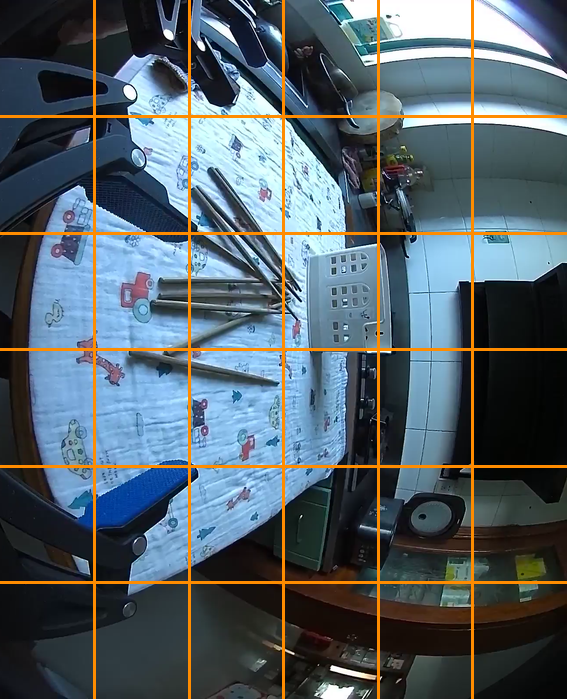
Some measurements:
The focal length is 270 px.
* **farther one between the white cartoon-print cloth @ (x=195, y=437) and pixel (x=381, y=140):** pixel (x=381, y=140)
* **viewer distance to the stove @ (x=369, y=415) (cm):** 97.7
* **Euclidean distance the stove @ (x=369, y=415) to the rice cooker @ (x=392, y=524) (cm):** 46.0
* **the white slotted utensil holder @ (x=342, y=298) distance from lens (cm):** 45.9
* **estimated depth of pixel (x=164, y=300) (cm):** 23.9
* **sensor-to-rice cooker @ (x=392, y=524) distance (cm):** 78.9
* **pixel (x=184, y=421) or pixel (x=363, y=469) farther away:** pixel (x=363, y=469)
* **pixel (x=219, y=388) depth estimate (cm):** 30.6
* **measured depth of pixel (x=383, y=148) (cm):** 84.1
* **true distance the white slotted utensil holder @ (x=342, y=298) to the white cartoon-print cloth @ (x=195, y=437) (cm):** 33.3
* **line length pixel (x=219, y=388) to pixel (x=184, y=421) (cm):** 6.0
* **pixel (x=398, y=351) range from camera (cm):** 118.4
